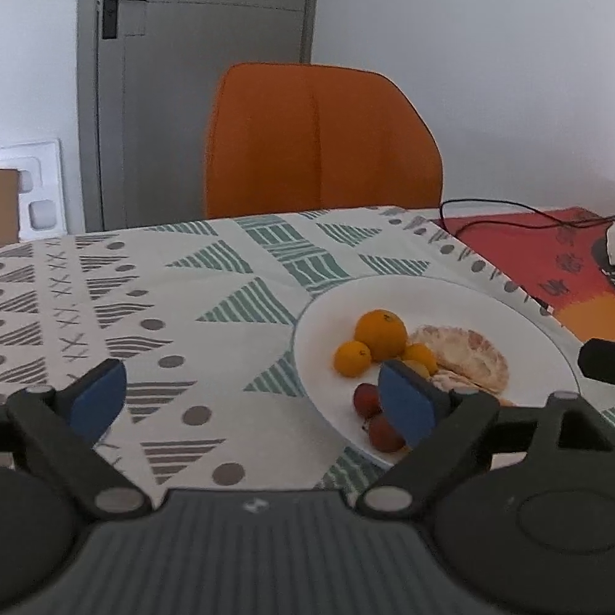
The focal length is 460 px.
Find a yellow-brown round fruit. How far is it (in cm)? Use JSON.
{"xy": [380, 330], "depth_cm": 30.8}
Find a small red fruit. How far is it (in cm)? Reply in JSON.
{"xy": [380, 439], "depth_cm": 23.5}
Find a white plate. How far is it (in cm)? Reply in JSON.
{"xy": [421, 300], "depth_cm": 35.1}
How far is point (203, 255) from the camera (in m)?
0.443
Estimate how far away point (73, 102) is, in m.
1.442
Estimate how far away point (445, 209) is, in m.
0.636
